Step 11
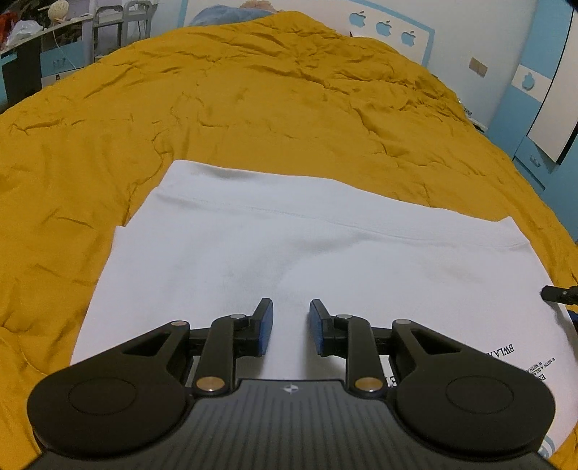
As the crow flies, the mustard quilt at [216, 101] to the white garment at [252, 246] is 35.2 cm.
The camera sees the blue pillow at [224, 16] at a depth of 85.2 cm.
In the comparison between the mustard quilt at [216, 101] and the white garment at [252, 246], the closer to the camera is the white garment.
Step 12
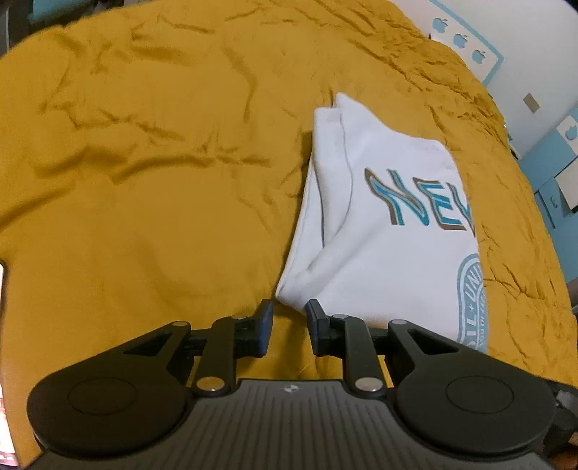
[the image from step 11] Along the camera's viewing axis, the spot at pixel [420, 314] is 17.0 cm out.
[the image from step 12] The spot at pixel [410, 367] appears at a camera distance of 6.8 cm.
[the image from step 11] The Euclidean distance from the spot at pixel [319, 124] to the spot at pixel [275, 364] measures 38.9 cm.
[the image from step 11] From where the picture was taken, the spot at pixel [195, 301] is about 14.5 cm away.
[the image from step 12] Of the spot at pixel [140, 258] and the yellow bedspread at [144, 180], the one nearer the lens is the spot at pixel [140, 258].
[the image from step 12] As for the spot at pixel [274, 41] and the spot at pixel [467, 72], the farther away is the spot at pixel [467, 72].
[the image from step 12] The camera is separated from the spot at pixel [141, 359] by 6.5 cm.
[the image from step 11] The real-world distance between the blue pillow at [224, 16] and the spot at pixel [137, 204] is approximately 118.3 cm.
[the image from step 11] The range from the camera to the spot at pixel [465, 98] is 140.2 cm.
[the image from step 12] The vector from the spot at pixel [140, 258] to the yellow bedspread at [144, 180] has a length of 7.1 cm.
